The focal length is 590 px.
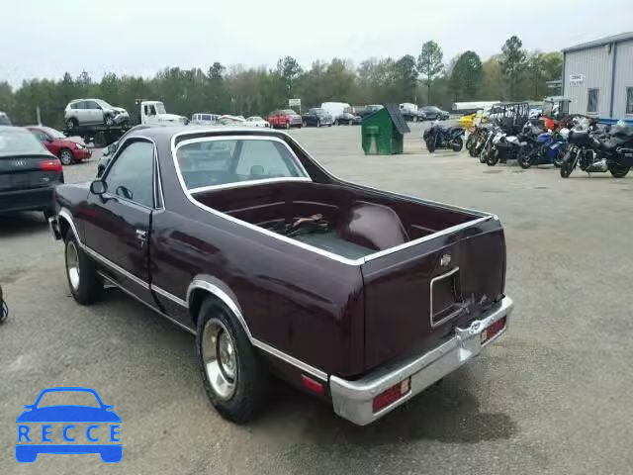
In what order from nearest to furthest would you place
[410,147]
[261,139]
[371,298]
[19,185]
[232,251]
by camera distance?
[371,298] → [232,251] → [261,139] → [19,185] → [410,147]

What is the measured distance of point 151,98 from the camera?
73.4 m

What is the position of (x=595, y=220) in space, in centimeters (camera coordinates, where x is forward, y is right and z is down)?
(911, 429, -27)

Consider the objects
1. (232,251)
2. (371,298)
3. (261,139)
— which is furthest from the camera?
(261,139)

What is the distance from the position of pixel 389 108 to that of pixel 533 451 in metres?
20.0

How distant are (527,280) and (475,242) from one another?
9.69ft

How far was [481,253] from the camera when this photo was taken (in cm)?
352

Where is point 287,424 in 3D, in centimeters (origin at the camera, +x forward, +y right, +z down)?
(346, -17, 109)

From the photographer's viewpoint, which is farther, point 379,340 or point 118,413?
point 118,413

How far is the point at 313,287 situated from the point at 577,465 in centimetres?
164

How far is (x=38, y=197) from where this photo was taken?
8.82 metres

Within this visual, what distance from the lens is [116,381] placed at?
4.02 metres

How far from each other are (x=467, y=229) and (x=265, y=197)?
5.89ft

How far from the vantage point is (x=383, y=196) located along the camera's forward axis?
457cm

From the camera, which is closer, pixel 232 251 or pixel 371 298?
pixel 371 298

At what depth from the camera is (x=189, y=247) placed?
361 cm

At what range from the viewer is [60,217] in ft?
18.5

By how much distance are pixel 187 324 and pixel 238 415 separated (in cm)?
76

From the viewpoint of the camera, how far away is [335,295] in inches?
107

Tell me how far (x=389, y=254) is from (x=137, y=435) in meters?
1.79

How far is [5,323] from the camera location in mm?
5164

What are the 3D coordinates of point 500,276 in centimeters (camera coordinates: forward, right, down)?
(375, 117, 25)

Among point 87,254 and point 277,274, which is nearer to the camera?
point 277,274
